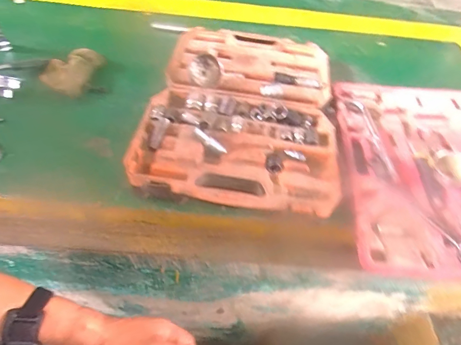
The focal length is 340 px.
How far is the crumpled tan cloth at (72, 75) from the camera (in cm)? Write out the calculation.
Opposite edges: (87, 48), (55, 91)
Actual size: about 13.4 cm
Apparent size = sqrt((87 - 55)^2 + (91 - 48)^2) = 54 px
Distance from the camera = focal length * actual size / apparent size = 340 * 13.4 / 54 = 84.4 cm
